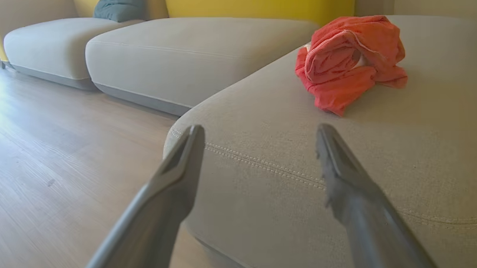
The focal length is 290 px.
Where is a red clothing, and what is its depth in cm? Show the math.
Position in the image: (353, 55)
Opposite edges: (303, 83), (400, 39)
Size in the image = sqrt((400 - 303)^2 + (83 - 39)^2) = 107 px
True size: about 18.0 cm
Depth = focal length * true size / size in the image = 290 * 18.0 / 107 = 48.8 cm
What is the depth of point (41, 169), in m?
1.02
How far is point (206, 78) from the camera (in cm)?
101.9
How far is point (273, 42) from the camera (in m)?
0.99
